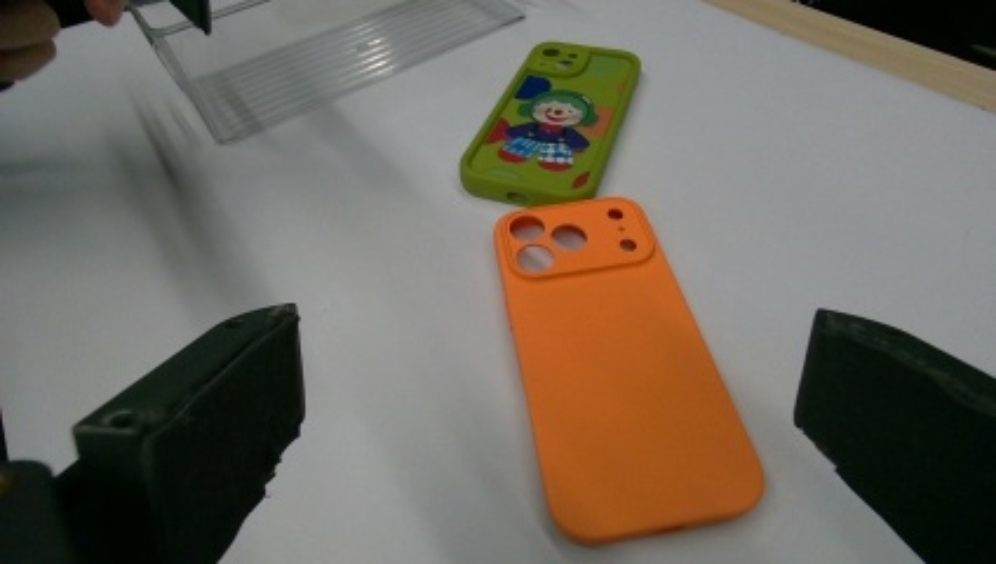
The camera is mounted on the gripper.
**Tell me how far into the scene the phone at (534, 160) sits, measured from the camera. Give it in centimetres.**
28.1 centimetres.

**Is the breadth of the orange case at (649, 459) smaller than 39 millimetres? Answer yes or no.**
No.

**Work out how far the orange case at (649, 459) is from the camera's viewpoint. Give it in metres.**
0.179 metres.

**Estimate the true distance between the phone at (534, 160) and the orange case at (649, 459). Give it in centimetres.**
16.8 centimetres.

